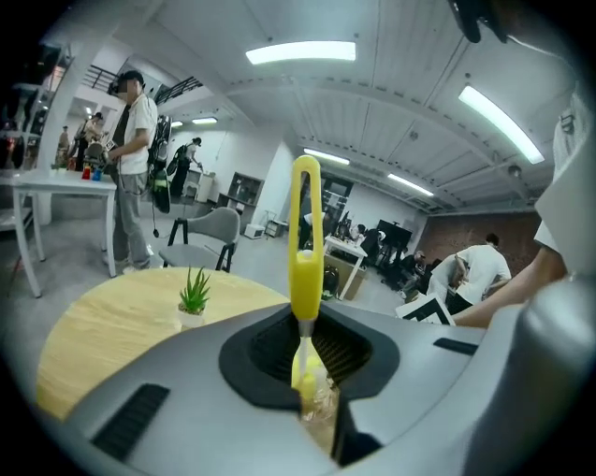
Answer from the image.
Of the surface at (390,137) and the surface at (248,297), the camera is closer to the surface at (248,297).
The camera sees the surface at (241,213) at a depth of 2.97 metres.
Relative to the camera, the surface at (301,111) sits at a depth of 2.29 metres.
